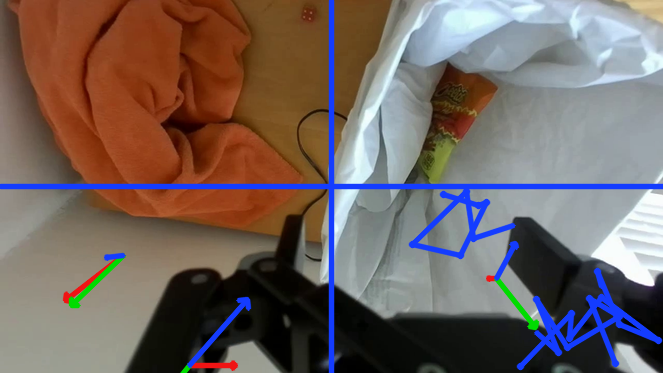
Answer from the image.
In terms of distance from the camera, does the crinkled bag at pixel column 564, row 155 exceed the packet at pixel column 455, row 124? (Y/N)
N
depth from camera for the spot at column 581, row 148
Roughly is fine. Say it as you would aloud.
thirty-two centimetres
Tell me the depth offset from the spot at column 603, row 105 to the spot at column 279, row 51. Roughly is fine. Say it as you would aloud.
twenty centimetres
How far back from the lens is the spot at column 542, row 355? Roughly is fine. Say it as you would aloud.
seven centimetres
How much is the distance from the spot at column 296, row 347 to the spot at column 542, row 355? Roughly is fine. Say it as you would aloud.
six centimetres
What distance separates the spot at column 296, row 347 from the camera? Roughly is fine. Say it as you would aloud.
ten centimetres
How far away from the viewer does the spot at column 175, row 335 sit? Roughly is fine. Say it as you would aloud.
nine centimetres
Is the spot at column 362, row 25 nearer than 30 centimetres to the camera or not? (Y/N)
N
